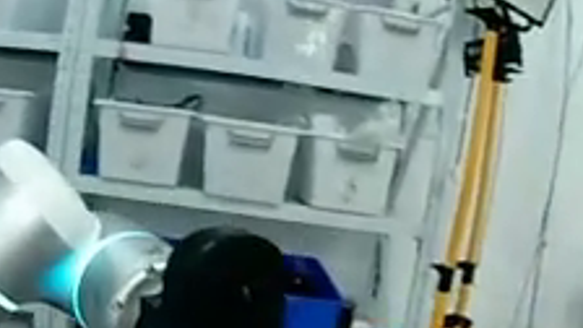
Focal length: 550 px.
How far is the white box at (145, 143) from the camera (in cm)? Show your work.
Real span ≈ 24.8 cm
Endpoints: (100, 137), (182, 149)
Apparent span = √((182 − 100)² + (149 − 137)²) = 83 px
Distance = focal length × real span / apparent span = 550 × 24.8 / 83 = 164.3 cm
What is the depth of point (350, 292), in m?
2.238
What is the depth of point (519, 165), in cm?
226.8
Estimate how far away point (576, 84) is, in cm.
227.6
